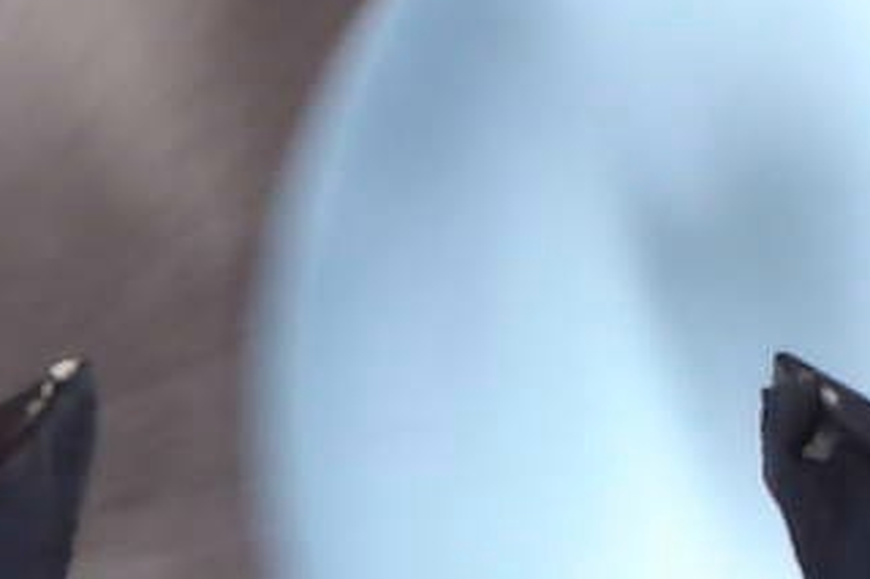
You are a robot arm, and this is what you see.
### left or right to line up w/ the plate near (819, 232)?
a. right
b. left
a.

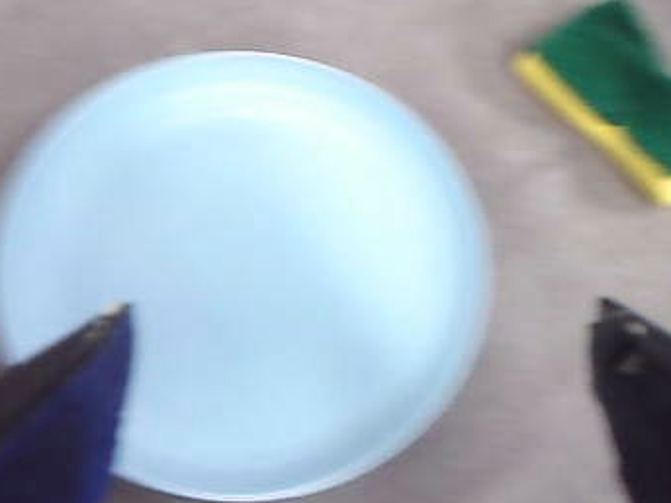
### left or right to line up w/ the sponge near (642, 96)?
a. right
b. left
a.

